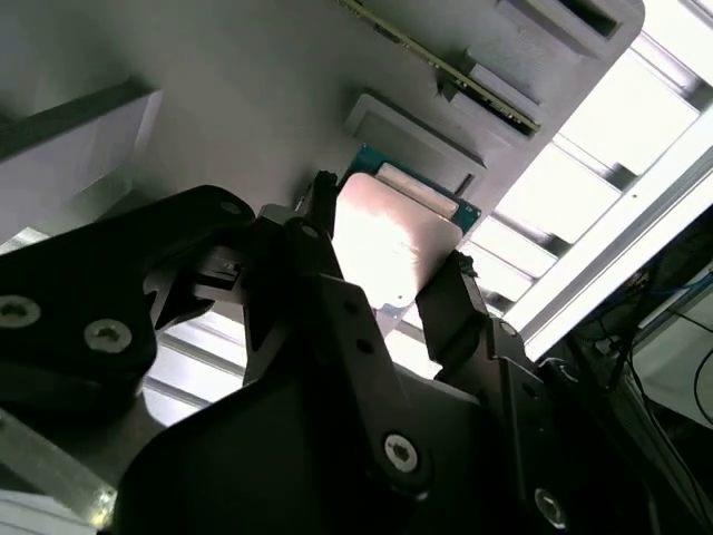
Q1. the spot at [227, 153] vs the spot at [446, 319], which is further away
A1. Checking the spot at [227, 153] against the spot at [446, 319], the farther from the camera turns out to be the spot at [227, 153].

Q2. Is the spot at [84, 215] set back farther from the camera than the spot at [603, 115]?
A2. yes

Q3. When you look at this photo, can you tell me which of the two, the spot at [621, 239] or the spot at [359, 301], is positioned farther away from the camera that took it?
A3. Depth comparison of the spot at [621, 239] and the spot at [359, 301]: the farther is the spot at [621, 239].

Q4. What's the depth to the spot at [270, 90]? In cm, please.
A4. From the lens, the spot at [270, 90] is about 17.0 cm away.

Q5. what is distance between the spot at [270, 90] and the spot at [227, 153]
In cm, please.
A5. Going straight from the spot at [270, 90] to the spot at [227, 153] covers 3.2 cm.

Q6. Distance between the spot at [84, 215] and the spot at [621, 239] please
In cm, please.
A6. In the real scene, the spot at [84, 215] and the spot at [621, 239] are separated by 25.1 cm, point to point.

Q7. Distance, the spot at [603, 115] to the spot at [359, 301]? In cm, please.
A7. Going straight from the spot at [603, 115] to the spot at [359, 301] covers 14.7 cm.

